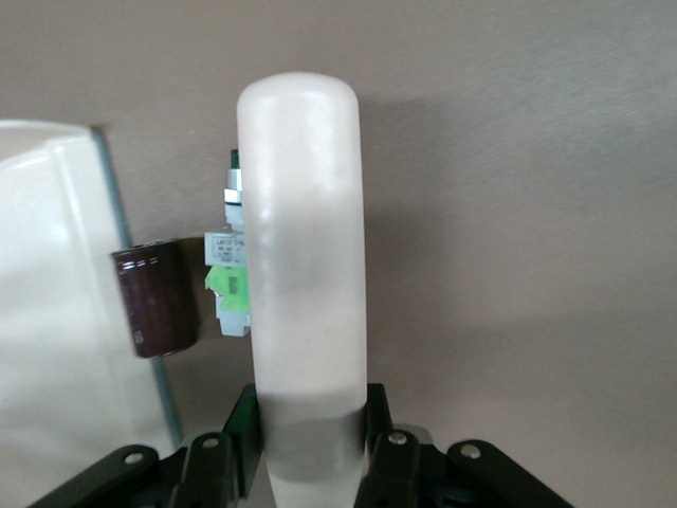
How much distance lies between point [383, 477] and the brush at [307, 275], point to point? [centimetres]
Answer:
5.8
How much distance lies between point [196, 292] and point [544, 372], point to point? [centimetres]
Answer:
16.9
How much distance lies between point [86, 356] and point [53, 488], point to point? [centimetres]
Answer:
9.5
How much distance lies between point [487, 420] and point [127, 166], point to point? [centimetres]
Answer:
21.3
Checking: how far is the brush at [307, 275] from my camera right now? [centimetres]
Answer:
12.4
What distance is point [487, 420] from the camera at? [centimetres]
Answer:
19.3
